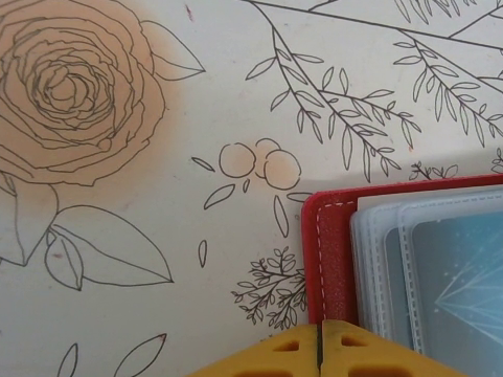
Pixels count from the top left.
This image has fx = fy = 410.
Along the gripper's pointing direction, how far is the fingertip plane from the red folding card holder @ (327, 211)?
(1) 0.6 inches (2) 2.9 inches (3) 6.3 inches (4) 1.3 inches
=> (1) 0.6 inches
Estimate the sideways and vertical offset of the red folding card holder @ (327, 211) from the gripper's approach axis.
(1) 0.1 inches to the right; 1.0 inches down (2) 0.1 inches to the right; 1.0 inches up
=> (2) 0.1 inches to the right; 1.0 inches up
